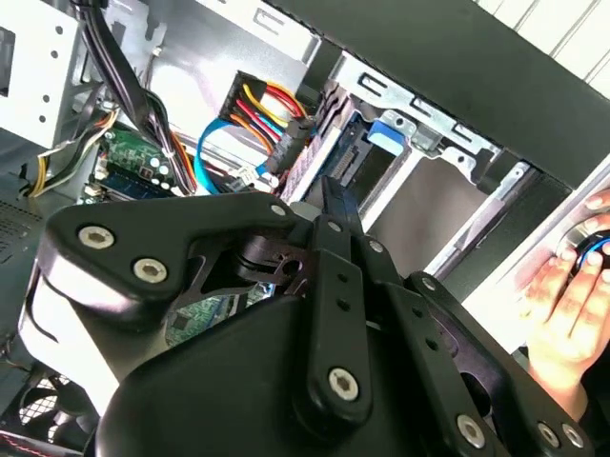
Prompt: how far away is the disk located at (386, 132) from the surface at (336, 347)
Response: Around 12.3cm

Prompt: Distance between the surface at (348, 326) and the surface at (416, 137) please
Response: Around 12.5cm

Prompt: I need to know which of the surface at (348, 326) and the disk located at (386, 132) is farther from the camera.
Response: The disk located at (386, 132)

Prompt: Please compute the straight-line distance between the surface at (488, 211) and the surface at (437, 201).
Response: Around 7.8cm

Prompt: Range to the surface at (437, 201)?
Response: Around 26.0cm

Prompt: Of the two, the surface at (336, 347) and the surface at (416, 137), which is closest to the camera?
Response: The surface at (336, 347)

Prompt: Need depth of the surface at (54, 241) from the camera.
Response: Around 6.6cm

